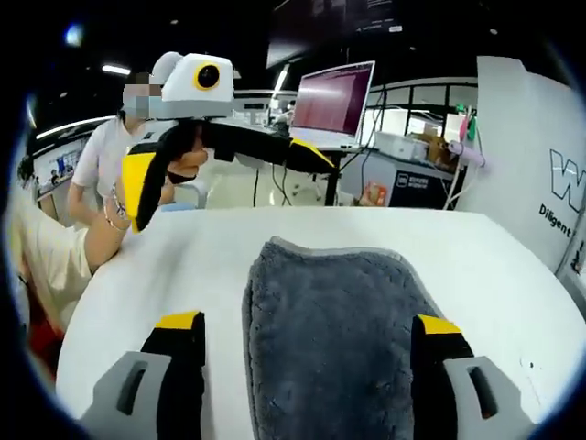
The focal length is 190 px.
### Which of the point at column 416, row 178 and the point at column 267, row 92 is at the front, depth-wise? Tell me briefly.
The point at column 416, row 178, it seems.

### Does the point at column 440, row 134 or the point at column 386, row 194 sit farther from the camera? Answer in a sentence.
That's the point at column 440, row 134.

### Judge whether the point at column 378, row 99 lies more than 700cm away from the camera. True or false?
false

